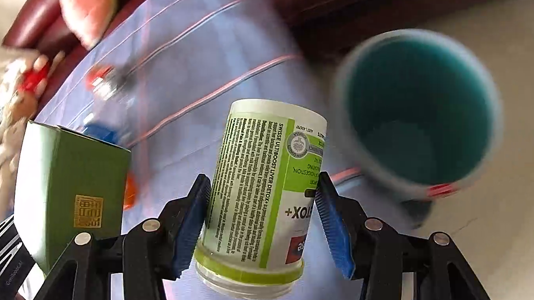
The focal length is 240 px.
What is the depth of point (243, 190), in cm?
9.2
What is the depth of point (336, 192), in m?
0.097
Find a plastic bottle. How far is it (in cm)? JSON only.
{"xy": [262, 191], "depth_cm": 9.1}
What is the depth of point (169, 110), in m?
0.301
